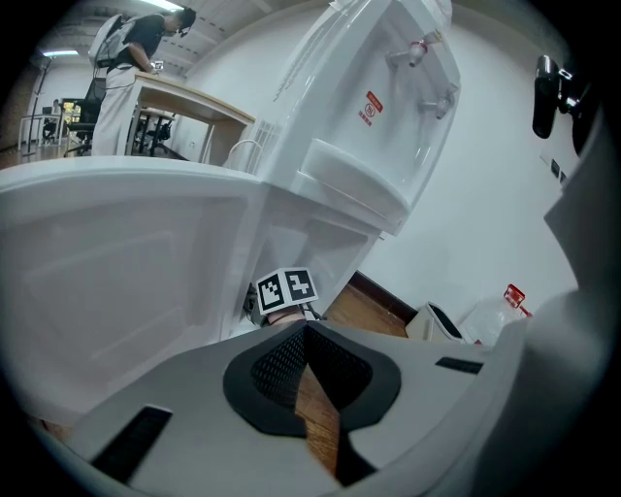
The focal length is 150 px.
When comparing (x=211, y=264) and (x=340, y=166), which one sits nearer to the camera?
(x=340, y=166)

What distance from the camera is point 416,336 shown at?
1.965 feet

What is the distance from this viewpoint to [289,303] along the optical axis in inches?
8.52

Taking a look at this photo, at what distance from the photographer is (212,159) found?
1.23m

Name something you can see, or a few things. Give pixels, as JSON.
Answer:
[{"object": "person", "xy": [126, 59]}]

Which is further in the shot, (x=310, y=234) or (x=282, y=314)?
(x=310, y=234)

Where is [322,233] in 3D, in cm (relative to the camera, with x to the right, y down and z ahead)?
(3.8, -3.6, 39.2)

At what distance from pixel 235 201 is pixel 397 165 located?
250mm

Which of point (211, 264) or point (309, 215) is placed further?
point (309, 215)

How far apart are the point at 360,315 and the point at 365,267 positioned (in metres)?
0.28

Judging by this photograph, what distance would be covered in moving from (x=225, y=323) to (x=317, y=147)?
0.29 metres

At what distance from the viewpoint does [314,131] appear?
4.33 inches

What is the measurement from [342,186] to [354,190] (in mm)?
17

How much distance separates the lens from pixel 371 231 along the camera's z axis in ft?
0.96

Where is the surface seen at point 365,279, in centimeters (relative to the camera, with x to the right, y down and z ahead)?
(32.6, 18.5, 79.9)

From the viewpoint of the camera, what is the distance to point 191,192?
2.85 inches

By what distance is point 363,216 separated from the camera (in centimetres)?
19.5

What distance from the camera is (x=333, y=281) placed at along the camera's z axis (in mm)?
384
